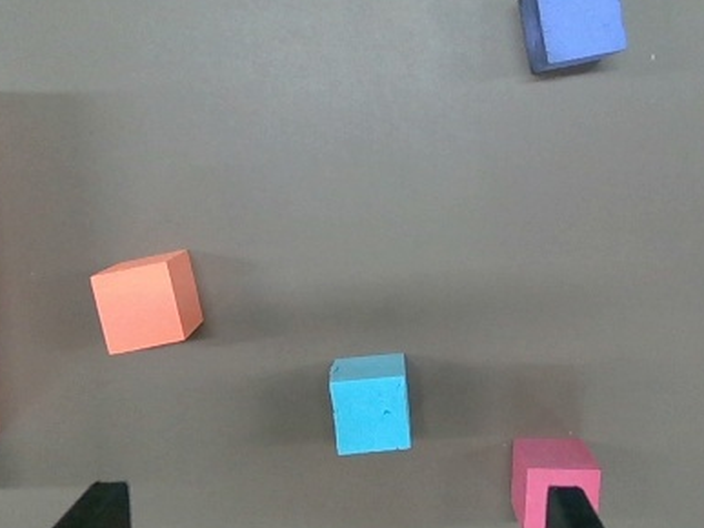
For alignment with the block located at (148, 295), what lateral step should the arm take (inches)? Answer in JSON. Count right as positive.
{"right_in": -6.6}
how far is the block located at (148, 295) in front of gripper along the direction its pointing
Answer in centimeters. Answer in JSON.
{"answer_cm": 36.3}
